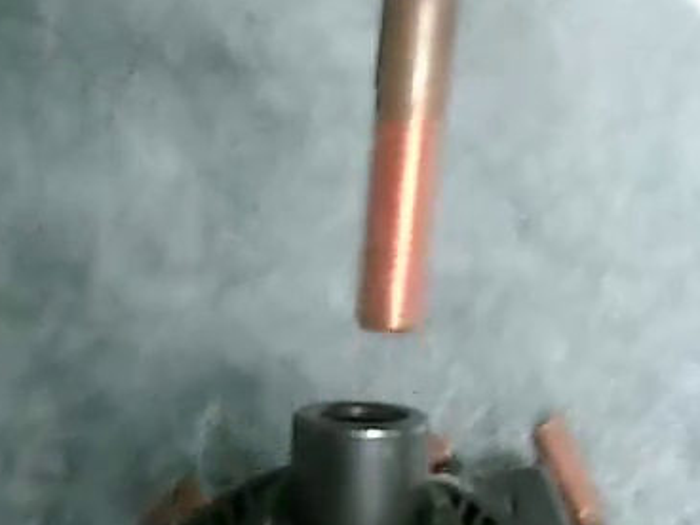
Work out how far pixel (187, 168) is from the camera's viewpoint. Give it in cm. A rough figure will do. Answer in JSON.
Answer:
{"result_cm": 23}
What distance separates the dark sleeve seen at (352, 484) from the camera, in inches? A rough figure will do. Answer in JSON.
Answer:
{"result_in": 4}
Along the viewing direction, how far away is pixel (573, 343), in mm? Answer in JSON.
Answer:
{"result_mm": 253}
